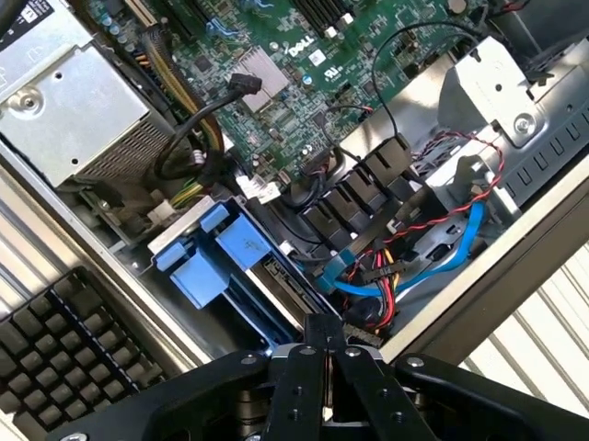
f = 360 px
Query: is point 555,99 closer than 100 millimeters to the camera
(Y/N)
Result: N
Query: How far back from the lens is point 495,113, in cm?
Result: Estimated at 28.2 centimeters.
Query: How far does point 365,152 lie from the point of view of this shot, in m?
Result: Point 365,152 sits about 0.369 meters away.
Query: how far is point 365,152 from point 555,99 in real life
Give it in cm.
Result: Close to 16.2 centimeters.
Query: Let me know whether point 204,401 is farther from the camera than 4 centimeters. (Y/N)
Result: Y
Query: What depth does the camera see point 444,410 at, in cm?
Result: I'd say 9.6 centimeters.
